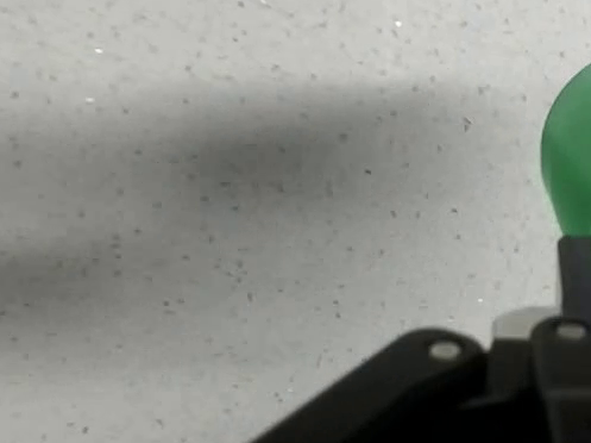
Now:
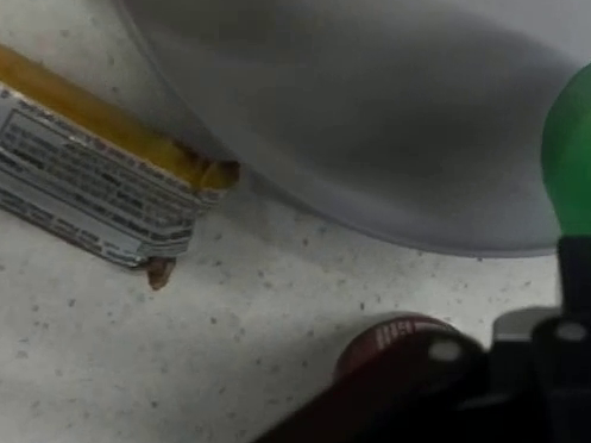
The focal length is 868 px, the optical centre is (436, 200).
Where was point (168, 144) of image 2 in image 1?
out of view
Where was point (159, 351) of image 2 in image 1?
out of view
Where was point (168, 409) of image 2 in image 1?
out of view
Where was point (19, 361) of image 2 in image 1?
out of view
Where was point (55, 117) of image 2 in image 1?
out of view
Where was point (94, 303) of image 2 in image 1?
out of view
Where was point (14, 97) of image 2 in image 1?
out of view
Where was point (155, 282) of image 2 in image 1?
out of view
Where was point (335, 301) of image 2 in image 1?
out of view
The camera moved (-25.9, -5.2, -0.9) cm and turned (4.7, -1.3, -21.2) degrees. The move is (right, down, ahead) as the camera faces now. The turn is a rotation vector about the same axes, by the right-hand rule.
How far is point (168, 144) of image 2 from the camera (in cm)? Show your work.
Match in image 1: out of view, so can't triangulate
Depth ≈ 27.6 cm
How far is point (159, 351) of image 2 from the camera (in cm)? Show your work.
Match in image 1: out of view, so can't triangulate
Depth ≈ 31.4 cm
